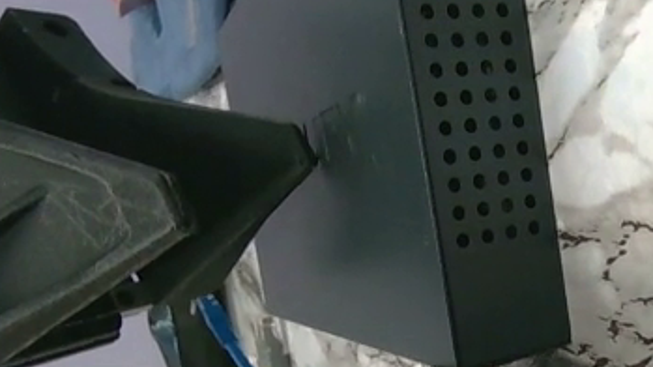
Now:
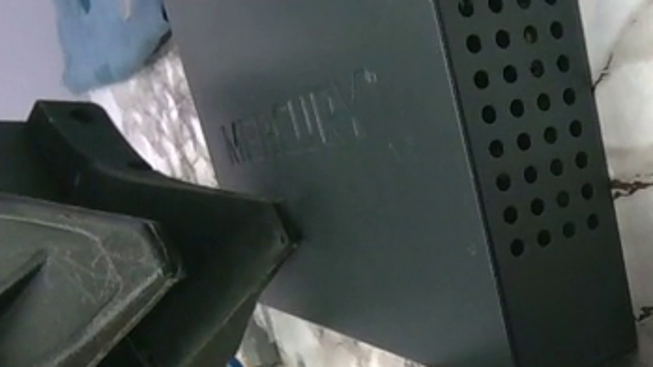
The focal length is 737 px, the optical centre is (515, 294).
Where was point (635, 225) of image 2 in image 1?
[577, 273]
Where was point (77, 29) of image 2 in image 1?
[148, 50]
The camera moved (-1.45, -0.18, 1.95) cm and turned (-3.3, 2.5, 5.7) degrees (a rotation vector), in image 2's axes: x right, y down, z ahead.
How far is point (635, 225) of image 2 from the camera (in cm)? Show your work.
Same point in image 1: (577, 273)
Lens distortion: small
Corrected for the turn = (577, 273) rotated by (3.3, -2.5, -5.7) degrees = (540, 226)
Parallax in x = 540 - 635 = -95 px
Pixels from centre = 540 - 515 = 25 px
Depth = (focal length * move right - pixels from centre * move ahead) / parallax = (737 * (-1.45) - 25 * 1.95) / (-95) = (-1068.65 - 48.75) / (-95) = -1117.4 / (-95) = 11.8 cm
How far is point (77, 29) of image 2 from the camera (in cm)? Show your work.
Same point in image 1: (148, 50)
Lens distortion: too large to triangulate
Depth by eye: about 49.9 cm
